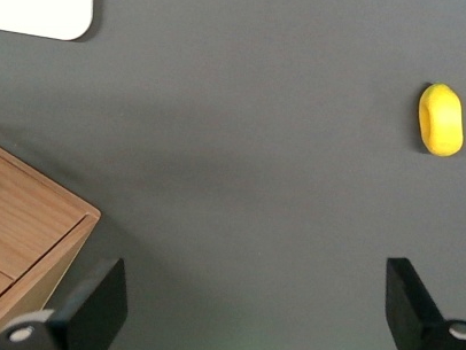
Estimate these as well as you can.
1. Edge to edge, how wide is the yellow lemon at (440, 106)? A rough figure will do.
roughly 5 cm
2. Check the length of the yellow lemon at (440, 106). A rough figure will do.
I'd say 8 cm.
